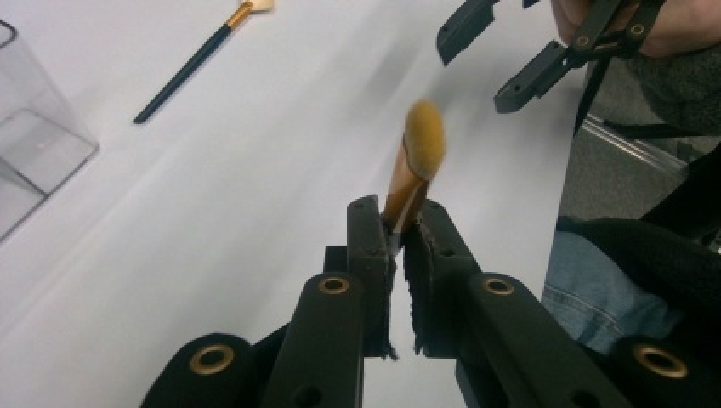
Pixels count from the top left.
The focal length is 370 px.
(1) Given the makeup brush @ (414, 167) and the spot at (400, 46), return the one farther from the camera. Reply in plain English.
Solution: When the makeup brush @ (414, 167) and the spot at (400, 46) are compared by camera distance, the farther is the spot at (400, 46).
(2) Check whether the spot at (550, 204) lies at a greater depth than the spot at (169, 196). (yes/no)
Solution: Yes.
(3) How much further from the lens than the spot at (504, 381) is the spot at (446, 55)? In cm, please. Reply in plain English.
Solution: The depth of the spot at (446, 55) exceeds that of the spot at (504, 381) by 16.9 centimeters.
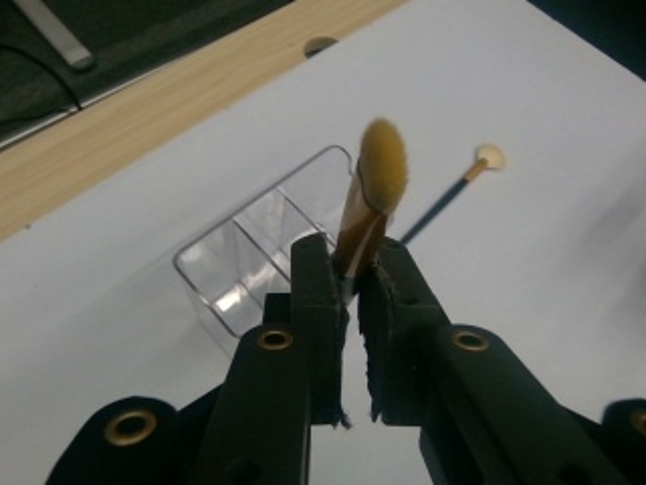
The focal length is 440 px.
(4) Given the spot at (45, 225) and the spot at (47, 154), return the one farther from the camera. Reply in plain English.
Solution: When the spot at (45, 225) and the spot at (47, 154) are compared by camera distance, the farther is the spot at (47, 154).
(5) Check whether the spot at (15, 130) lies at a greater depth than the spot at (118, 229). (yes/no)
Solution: Yes.
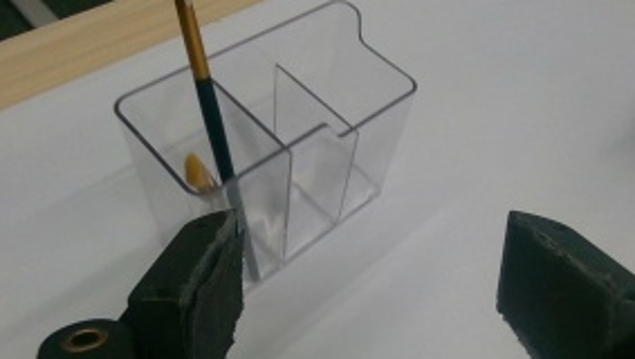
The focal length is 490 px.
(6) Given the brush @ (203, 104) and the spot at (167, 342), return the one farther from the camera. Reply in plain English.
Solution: When the brush @ (203, 104) and the spot at (167, 342) are compared by camera distance, the farther is the brush @ (203, 104).
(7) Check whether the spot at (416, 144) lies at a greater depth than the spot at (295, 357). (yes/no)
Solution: Yes.
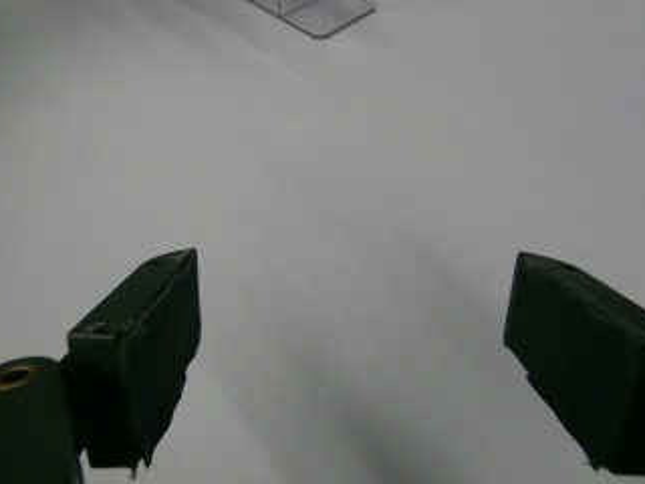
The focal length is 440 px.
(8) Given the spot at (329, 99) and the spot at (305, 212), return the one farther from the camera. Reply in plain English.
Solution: When the spot at (329, 99) and the spot at (305, 212) are compared by camera distance, the farther is the spot at (329, 99).
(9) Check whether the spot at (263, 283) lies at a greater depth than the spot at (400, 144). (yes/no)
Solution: No.
